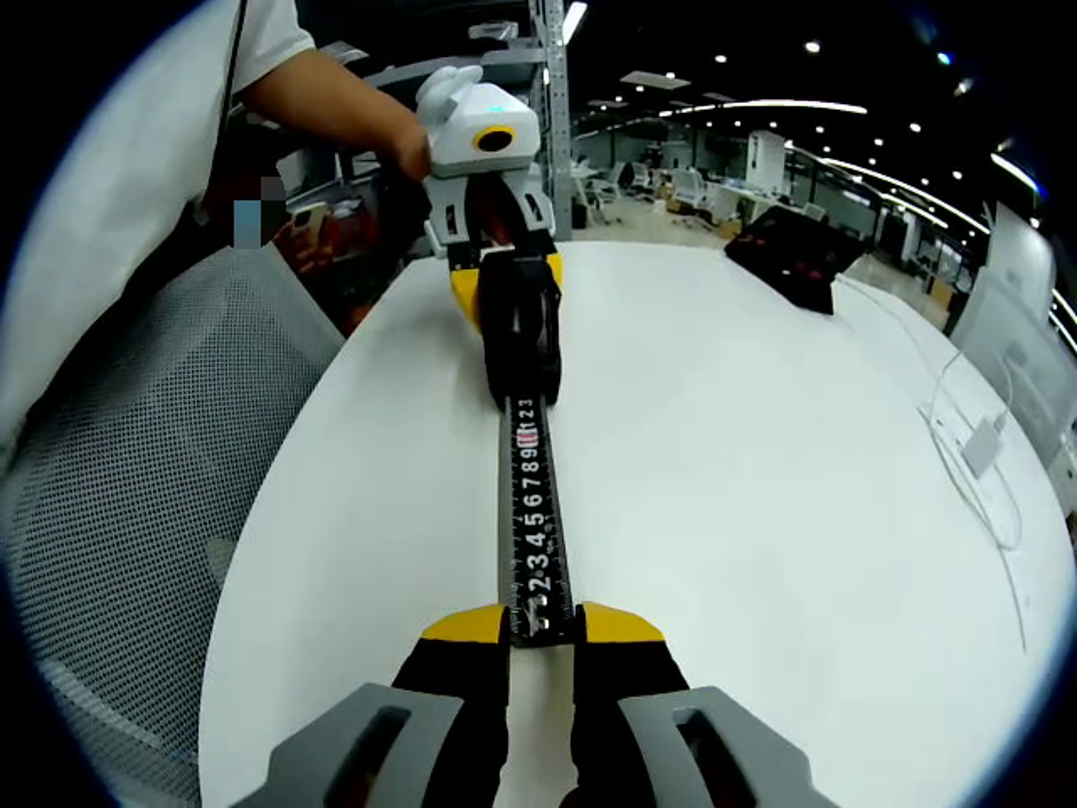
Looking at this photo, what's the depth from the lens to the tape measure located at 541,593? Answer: 11.9 centimeters
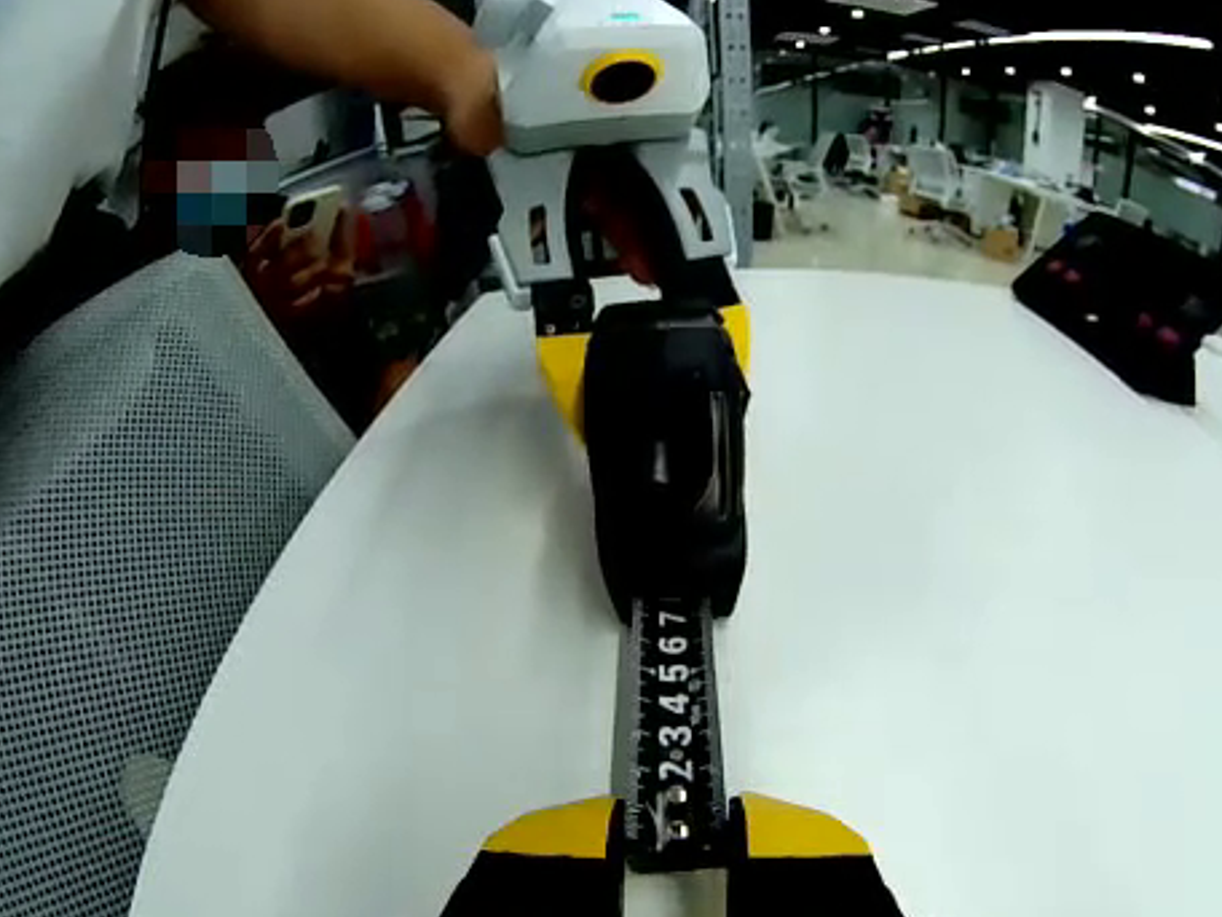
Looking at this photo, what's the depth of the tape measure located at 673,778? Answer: 11.8 centimeters
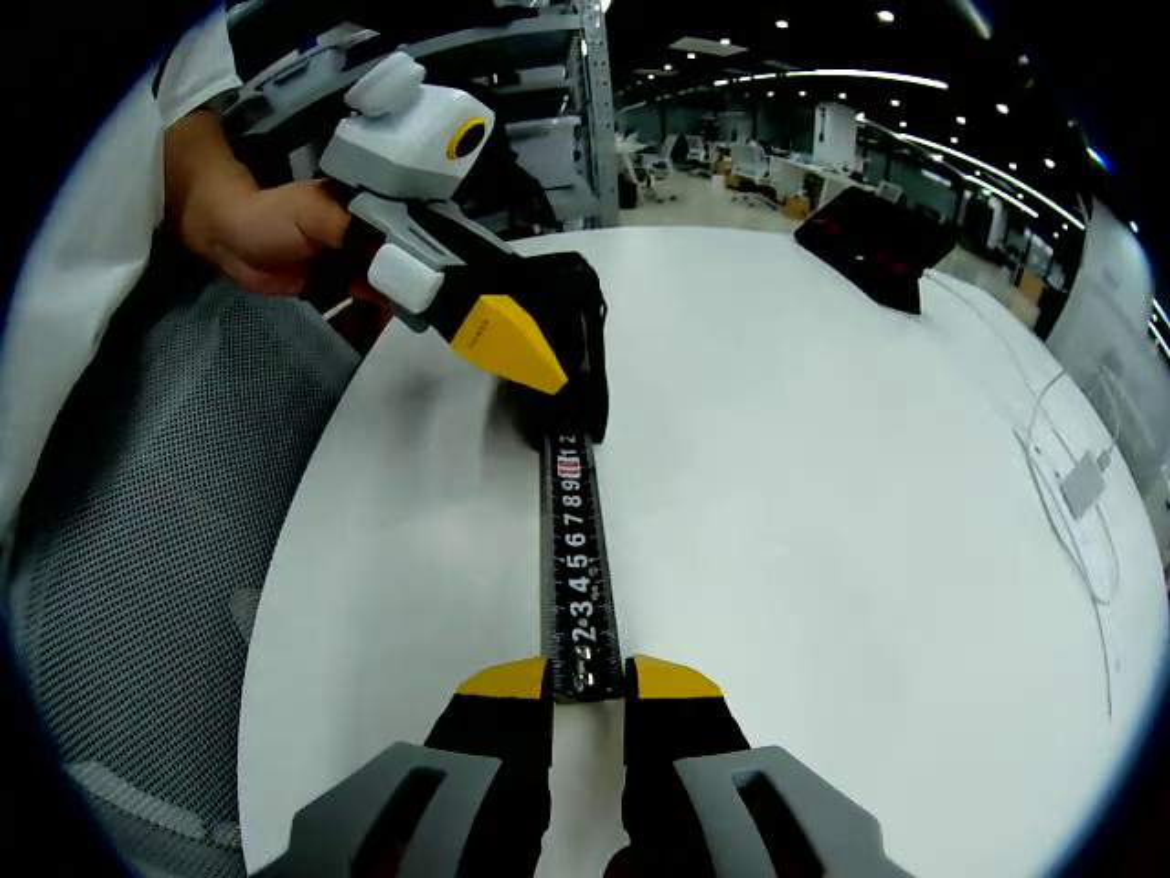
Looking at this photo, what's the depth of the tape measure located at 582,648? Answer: 11.1 centimeters
